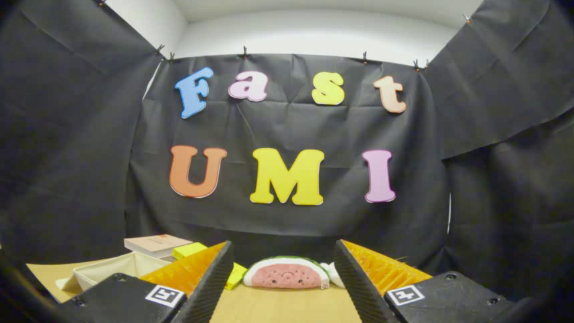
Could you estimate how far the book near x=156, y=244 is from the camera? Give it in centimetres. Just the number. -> 62.7
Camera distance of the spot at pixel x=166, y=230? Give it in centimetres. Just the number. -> 94.8
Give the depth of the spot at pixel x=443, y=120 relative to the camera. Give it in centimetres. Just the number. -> 89.3
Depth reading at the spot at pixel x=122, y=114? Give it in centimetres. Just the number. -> 98.7
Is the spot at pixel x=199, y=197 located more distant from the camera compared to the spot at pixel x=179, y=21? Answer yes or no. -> No
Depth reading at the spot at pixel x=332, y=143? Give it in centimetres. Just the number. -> 106.5
